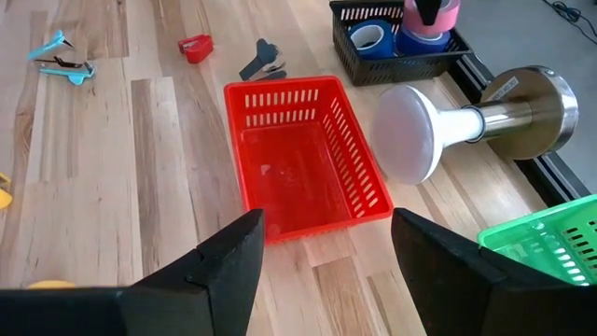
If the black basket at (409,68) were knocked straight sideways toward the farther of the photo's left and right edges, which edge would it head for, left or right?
left
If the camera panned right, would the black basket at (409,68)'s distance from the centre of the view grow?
no
